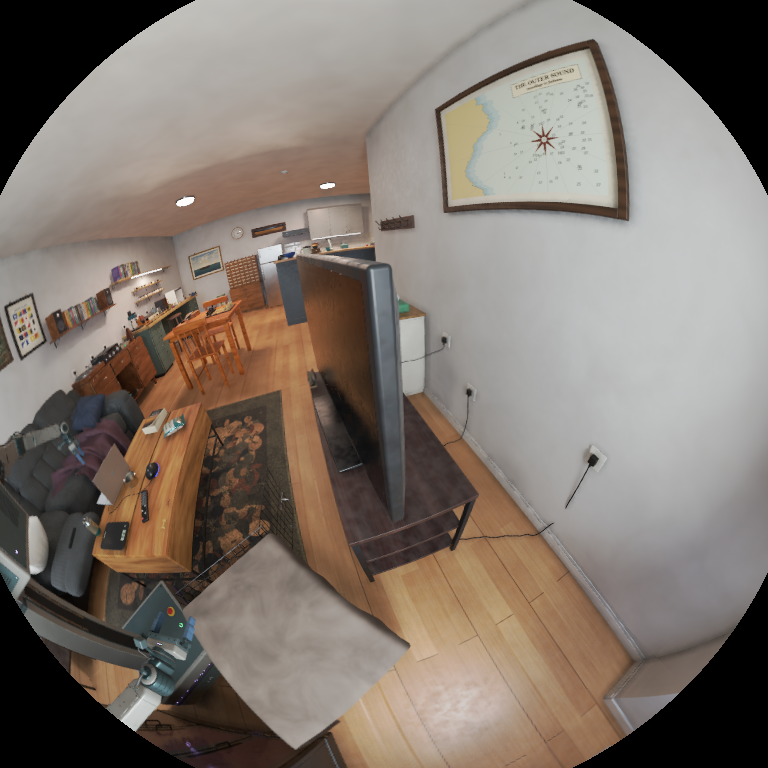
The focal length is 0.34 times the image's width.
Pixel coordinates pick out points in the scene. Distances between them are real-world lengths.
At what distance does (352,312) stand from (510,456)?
1.23m

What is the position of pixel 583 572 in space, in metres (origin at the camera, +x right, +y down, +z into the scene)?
(0.960, 0.907, 0.733)

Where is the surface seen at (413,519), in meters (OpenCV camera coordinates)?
(0.092, 0.424, 0.727)

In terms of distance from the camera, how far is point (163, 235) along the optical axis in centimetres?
356.2

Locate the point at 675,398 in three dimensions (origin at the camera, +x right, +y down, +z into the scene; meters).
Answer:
(0.832, 0.041, 0.391)

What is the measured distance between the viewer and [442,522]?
0.95m

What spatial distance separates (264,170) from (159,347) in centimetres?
299.6

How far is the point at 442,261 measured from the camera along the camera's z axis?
1437mm

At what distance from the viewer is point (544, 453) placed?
100.7 cm

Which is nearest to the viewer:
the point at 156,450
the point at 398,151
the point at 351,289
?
the point at 351,289

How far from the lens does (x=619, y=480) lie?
2.001 feet

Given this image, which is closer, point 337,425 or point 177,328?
point 337,425

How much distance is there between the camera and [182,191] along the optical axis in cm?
187.7

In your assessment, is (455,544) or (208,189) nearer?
(455,544)

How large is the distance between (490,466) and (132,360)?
4182 mm

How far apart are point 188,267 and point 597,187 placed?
23.952 ft

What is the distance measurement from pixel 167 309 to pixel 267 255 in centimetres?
245.3

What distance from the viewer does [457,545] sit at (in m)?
1.09

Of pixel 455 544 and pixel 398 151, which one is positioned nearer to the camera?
pixel 455 544

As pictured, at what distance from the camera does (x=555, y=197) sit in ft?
1.92

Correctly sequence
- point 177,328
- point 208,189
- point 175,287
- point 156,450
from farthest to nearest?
1. point 175,287
2. point 208,189
3. point 177,328
4. point 156,450

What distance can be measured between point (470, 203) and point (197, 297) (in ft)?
22.09

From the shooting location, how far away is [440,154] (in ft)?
3.29
